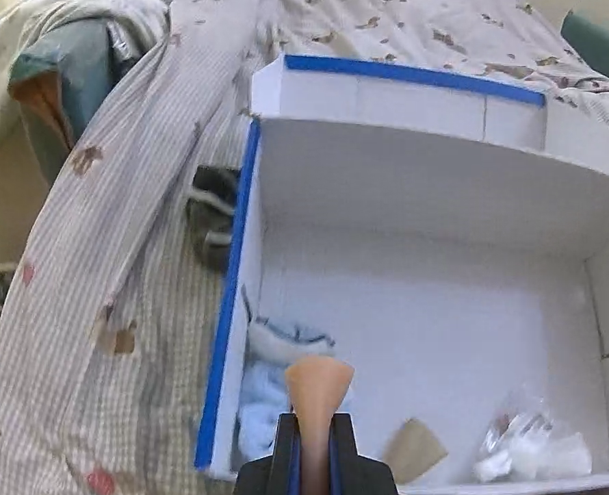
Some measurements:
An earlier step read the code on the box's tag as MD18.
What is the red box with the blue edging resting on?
The box is white; it's on patterned fabric.
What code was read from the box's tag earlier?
The code read from the tag was MD18.
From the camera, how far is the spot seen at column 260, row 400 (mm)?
around 265 millimeters
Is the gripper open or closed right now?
The gripper looks closed around a tan object.
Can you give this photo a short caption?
Gripper over a white box on patterned fabric
